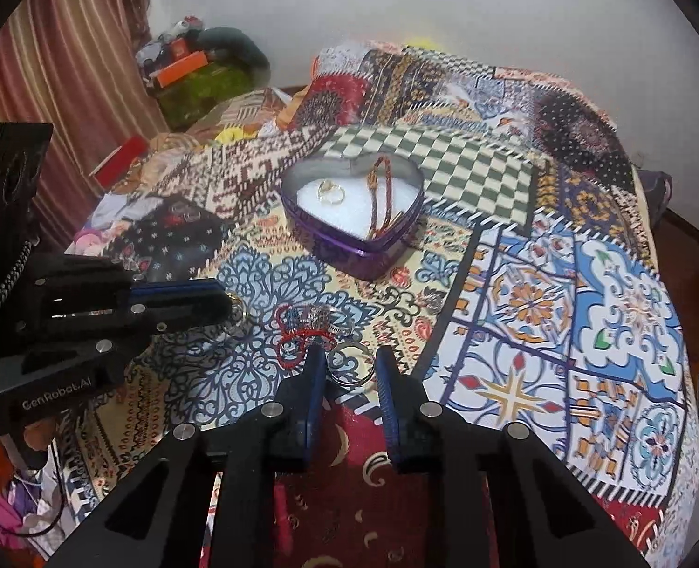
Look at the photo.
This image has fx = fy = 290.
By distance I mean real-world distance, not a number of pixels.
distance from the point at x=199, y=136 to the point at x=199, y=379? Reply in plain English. Straight-line distance, the point at x=199, y=136 to the point at x=199, y=379: 1.054 m.
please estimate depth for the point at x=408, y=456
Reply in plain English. In camera coordinates, the point at x=408, y=456 has a depth of 0.065 m.
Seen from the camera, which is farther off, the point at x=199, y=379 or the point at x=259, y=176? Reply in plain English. Between the point at x=199, y=379 and the point at x=259, y=176, the object deeper in the scene is the point at x=259, y=176.
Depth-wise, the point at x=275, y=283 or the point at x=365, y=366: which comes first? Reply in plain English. In the comparison between the point at x=275, y=283 and the point at x=365, y=366, the closer to the camera is the point at x=365, y=366.
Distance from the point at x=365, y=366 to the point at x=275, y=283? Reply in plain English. The vector from the point at x=275, y=283 to the point at x=365, y=366 has a length of 0.077 m.
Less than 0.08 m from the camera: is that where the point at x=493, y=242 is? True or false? false
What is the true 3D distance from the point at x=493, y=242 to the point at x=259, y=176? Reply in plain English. As the crow flies, the point at x=493, y=242 to the point at x=259, y=176 is 0.226 m.
